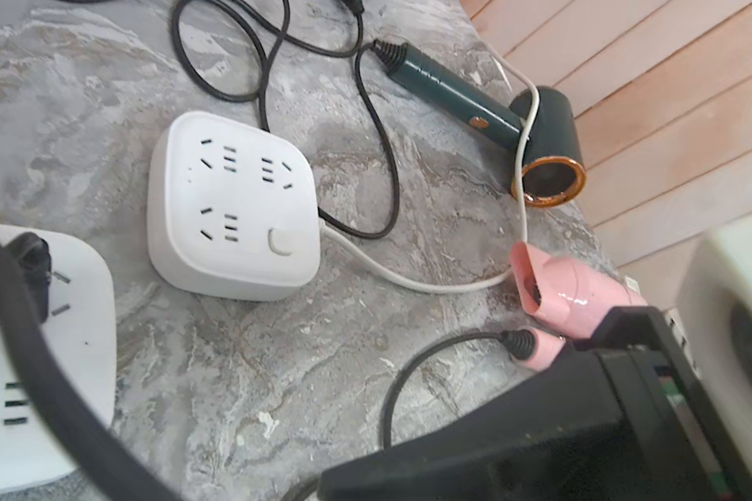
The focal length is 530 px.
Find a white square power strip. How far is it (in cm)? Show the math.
Location: (235, 238)
Opposite edges: (229, 297), (240, 123)
Apparent size = sqrt((240 - 229)^2 + (297 - 123)^2) = 174 px
Actual size: about 9.8 cm
Distance = focal length * actual size / apparent size = 530 * 9.8 / 174 = 29.9 cm
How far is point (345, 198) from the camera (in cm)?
40.1
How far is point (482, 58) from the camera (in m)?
0.648
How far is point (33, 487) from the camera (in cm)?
21.8
